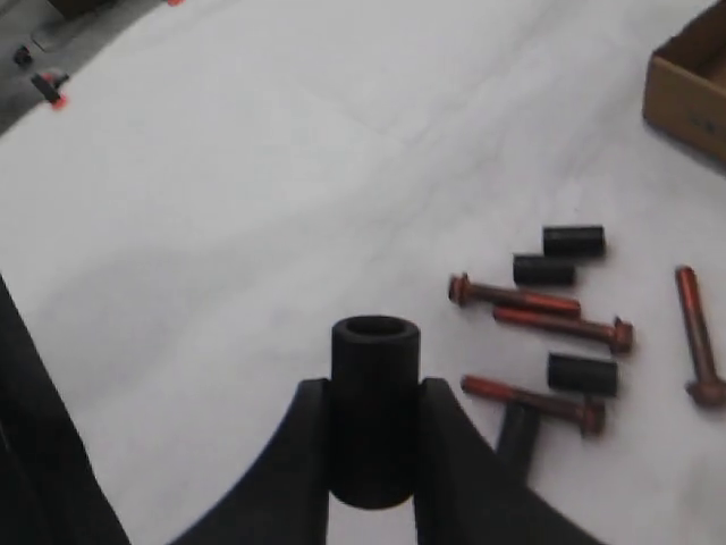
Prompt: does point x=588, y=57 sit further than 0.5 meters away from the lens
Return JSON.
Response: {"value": false}

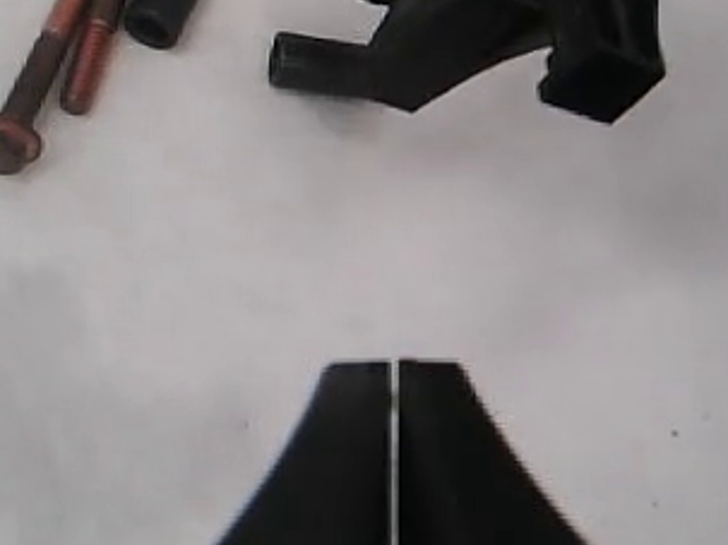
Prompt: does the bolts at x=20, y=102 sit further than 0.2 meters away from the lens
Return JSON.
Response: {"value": true}

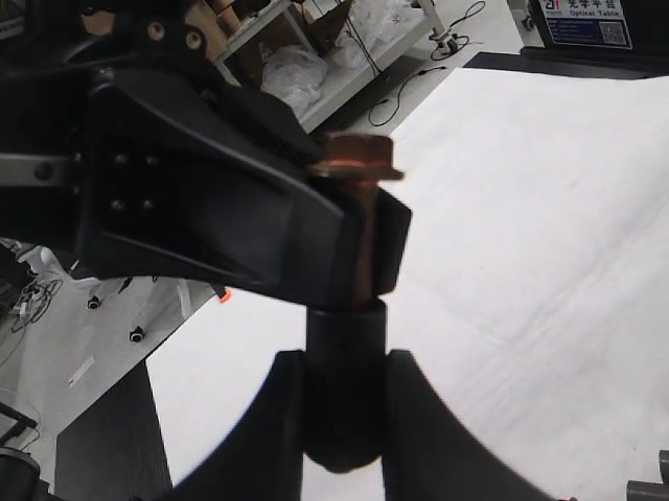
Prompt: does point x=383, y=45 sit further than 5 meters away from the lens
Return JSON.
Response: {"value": false}

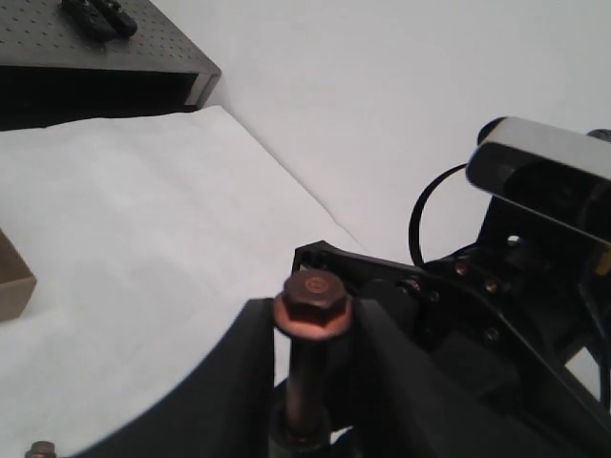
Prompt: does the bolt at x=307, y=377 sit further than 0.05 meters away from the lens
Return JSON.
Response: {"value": true}

